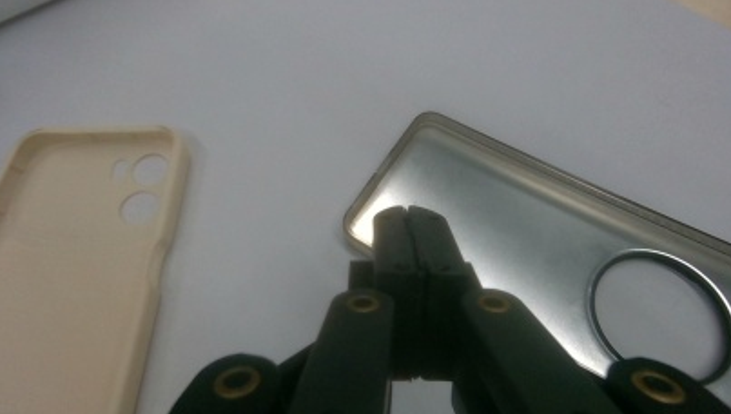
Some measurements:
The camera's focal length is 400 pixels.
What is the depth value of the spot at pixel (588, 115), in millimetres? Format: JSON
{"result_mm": 212}
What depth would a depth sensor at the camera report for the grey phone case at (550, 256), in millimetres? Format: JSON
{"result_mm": 175}
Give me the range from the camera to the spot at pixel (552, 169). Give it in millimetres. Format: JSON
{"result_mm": 195}
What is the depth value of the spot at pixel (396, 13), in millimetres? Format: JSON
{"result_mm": 252}
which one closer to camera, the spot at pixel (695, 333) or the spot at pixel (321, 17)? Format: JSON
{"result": "spot at pixel (695, 333)"}
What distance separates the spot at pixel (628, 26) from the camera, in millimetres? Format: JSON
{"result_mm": 245}
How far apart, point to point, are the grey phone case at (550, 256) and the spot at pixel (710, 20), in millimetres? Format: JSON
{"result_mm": 246}
